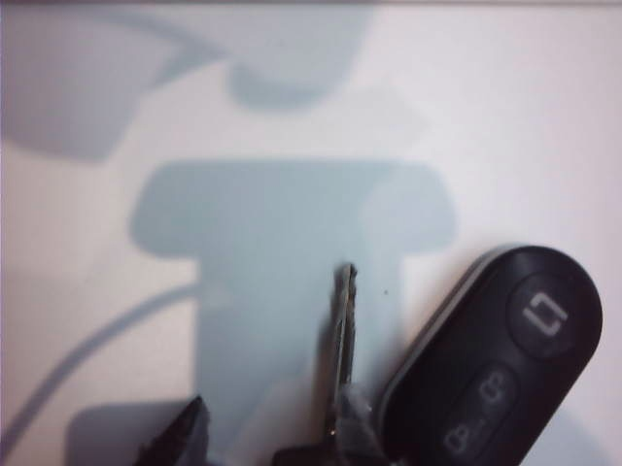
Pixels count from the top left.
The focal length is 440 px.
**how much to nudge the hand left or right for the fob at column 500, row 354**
Right by 52 mm

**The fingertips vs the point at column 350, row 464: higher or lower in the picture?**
Higher

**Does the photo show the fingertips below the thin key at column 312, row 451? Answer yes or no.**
No

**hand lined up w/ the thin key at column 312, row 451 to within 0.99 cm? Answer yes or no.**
No

